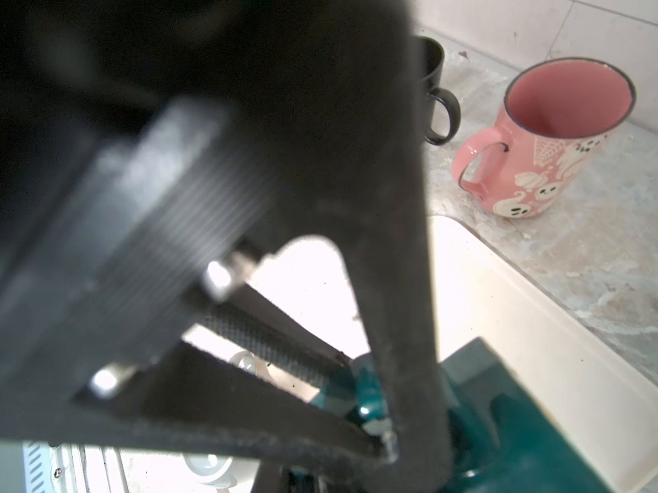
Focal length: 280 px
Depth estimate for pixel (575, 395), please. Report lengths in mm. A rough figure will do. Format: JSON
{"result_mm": 267}
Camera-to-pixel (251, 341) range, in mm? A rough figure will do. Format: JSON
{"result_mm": 81}
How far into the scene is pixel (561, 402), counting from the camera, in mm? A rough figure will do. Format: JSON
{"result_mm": 266}
